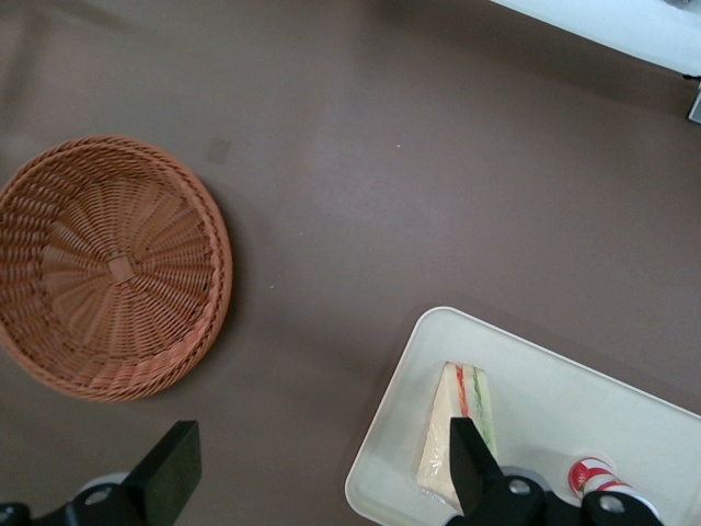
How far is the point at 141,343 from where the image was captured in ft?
1.66

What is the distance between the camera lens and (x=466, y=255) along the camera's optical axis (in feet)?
1.61

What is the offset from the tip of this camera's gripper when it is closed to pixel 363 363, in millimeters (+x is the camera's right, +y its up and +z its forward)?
(23, -58, 338)

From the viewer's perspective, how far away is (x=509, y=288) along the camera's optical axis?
1.603 feet

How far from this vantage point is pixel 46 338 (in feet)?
1.64

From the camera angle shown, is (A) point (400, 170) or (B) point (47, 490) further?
(B) point (47, 490)

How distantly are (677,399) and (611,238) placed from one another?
19.6 centimetres

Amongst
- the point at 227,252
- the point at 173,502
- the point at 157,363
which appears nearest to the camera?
the point at 173,502

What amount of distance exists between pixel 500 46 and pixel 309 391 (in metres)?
0.46

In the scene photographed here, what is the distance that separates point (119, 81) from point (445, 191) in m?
0.42

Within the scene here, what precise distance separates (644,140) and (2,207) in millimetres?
726

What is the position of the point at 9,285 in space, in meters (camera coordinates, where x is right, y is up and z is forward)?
(-0.402, -0.019, 0.493)

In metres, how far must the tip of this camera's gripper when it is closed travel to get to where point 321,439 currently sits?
0.38

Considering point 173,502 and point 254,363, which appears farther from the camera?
point 254,363

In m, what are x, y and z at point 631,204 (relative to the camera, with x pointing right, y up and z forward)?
(0.315, 0.074, 0.478)

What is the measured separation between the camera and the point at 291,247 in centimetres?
50.7

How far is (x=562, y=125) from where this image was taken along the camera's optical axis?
1.586 feet

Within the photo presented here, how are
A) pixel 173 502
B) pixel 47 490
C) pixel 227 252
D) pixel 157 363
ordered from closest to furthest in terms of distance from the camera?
1. pixel 173 502
2. pixel 227 252
3. pixel 157 363
4. pixel 47 490

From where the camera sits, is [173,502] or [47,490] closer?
[173,502]

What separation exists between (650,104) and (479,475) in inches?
20.90

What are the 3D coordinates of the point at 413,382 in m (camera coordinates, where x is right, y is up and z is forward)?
(0.069, -0.132, 0.495)

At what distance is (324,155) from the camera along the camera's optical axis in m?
0.50

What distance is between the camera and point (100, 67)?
52.3 cm

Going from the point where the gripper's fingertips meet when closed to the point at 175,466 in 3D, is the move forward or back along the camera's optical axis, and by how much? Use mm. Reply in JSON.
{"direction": "back", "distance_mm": 38}

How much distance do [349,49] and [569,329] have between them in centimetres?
41.4

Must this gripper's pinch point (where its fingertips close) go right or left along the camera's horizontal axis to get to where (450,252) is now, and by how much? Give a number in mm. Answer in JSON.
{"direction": "right", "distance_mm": 124}

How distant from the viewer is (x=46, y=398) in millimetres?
532
